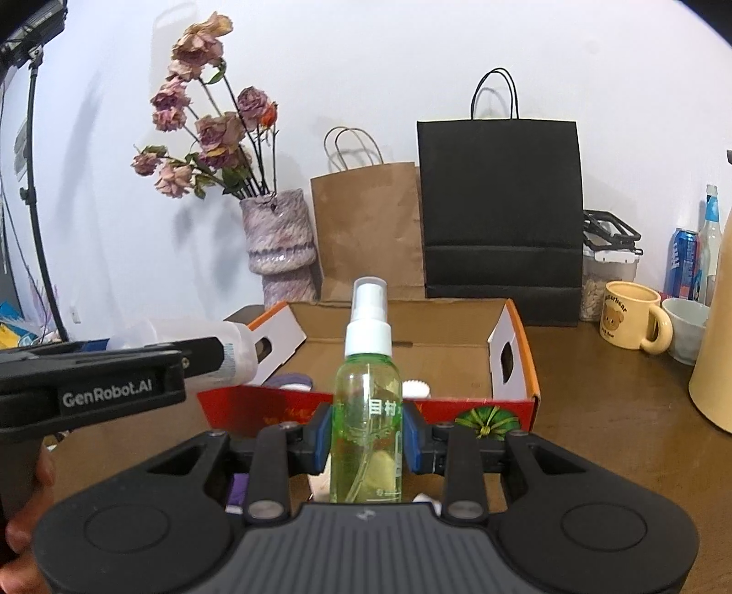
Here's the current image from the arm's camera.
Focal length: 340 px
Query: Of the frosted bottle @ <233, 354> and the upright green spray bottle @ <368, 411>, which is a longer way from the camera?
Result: That's the frosted bottle.
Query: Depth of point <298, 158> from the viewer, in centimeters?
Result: The camera is 62.6 centimeters from point <298, 158>.
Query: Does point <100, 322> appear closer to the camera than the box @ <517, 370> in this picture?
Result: No
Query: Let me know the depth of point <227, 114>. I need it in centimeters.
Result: About 43.2 centimeters from the camera.
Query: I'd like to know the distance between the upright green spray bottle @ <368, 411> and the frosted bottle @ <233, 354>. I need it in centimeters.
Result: They're about 10.3 centimeters apart.
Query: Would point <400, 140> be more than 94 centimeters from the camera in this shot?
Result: No
